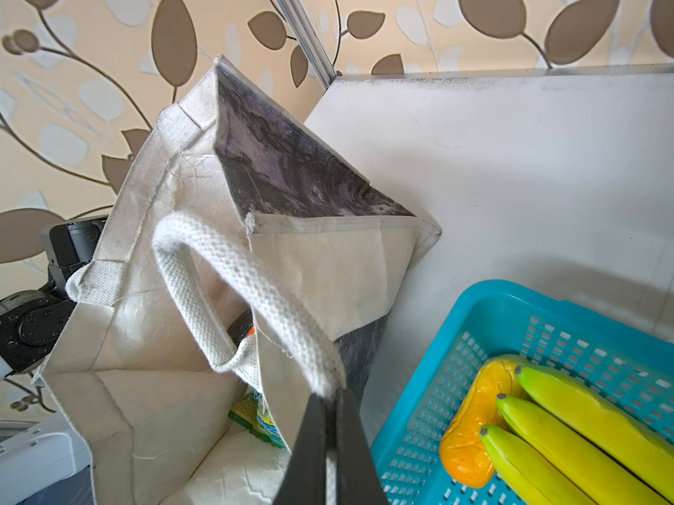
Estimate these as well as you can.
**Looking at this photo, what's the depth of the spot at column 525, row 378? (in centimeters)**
24cm

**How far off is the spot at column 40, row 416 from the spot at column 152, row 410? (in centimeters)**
61cm

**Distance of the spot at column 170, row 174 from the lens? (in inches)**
10in

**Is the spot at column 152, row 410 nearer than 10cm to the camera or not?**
no

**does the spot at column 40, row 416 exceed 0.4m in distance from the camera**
yes

